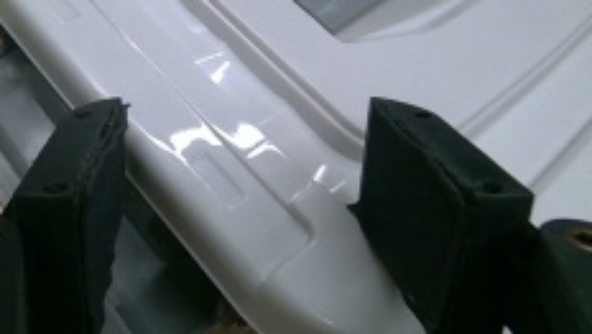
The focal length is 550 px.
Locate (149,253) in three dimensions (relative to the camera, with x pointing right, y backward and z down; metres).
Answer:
(-0.037, -0.139, 0.022)

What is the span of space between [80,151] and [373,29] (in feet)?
0.367

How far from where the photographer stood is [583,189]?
0.142 meters

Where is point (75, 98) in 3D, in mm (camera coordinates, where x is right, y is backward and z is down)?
(-47, -112, -15)

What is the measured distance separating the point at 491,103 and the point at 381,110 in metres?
0.075

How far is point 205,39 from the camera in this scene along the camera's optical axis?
0.471ft

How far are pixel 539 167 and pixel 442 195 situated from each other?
0.249 feet

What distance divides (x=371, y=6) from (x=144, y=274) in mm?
100

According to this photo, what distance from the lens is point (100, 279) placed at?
82mm

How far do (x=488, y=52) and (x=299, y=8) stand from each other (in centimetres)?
6.0

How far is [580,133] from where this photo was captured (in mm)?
164

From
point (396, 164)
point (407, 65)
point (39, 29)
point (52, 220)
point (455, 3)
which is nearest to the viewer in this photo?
point (52, 220)

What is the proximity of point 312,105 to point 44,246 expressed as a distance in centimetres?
7.7

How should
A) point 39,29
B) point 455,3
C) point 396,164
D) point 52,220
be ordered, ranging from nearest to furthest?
1. point 52,220
2. point 396,164
3. point 39,29
4. point 455,3

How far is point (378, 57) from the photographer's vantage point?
0.161 m

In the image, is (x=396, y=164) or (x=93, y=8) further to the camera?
(x=93, y=8)

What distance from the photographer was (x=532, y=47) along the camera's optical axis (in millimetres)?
186

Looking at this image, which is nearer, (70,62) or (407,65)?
(70,62)

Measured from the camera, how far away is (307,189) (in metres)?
0.111

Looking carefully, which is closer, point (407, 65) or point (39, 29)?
point (39, 29)

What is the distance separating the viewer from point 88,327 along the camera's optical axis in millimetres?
76

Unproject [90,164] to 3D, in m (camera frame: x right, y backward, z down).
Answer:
(-0.030, -0.077, 0.000)

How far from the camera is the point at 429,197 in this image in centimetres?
8.5
